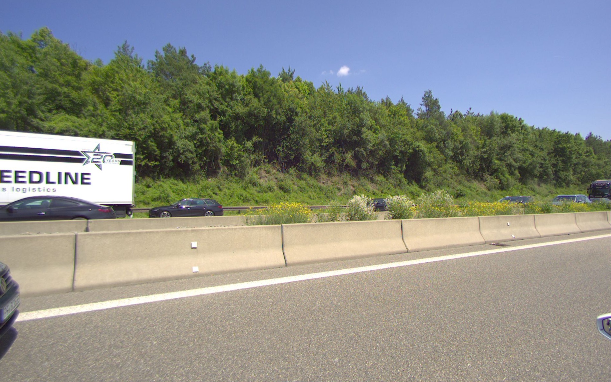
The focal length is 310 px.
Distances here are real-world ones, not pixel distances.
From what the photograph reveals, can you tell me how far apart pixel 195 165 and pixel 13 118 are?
17101 mm

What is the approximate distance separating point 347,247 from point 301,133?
3423 centimetres

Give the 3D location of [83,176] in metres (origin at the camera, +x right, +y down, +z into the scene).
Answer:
(-10.03, -0.74, 14.01)

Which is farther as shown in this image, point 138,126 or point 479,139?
point 479,139

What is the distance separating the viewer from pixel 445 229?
30.3 ft

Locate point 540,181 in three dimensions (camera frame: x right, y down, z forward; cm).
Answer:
(5377, -252, 7244)

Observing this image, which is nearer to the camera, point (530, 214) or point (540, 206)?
point (530, 214)

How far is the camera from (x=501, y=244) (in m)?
9.20

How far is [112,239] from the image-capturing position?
5.03 meters

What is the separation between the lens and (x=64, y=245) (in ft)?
15.5

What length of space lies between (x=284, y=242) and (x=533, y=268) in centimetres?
512

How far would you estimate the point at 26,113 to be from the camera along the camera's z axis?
26.1 meters

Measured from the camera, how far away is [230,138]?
110ft

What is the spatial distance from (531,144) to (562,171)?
48.4 ft

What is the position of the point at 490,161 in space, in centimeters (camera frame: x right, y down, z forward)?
(3578, -596, 6126)

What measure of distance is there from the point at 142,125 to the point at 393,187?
31.2m

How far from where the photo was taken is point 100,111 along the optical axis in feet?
89.9

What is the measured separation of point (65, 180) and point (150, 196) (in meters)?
3.39

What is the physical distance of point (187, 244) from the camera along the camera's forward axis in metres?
5.60

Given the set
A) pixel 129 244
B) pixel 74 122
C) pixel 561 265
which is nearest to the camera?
pixel 129 244

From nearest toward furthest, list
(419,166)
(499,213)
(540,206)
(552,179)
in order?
1. (499,213)
2. (540,206)
3. (419,166)
4. (552,179)

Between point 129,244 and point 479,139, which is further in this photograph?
point 479,139

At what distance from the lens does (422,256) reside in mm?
7312
